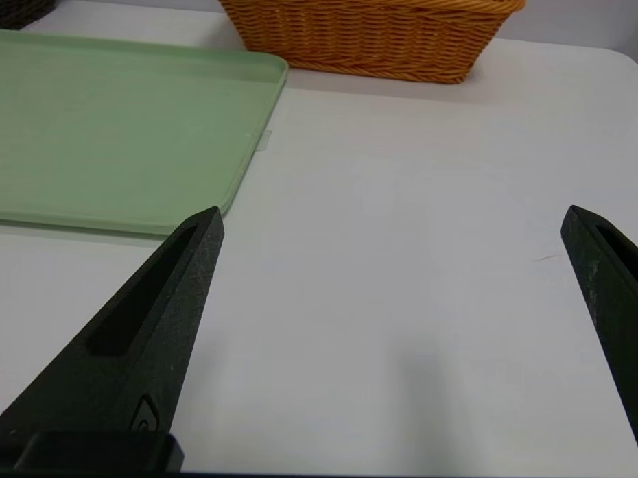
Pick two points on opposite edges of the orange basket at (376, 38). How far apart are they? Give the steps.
Actual size ≈ 23.9 cm
Opposite edges: (241, 37), (493, 37)
Apparent size = 493 − 241 = 252 px
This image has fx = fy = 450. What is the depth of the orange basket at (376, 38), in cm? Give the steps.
Distance from the camera = focal length × actual size / apparent size = 450 × 23.9 / 252 = 42.7 cm
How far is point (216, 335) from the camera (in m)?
0.215
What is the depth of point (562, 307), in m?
0.242
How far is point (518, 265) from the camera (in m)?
0.264
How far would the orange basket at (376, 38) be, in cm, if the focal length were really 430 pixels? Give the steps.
Distance from the camera = focal length × actual size / apparent size = 430 × 23.9 / 252 = 40.8 cm
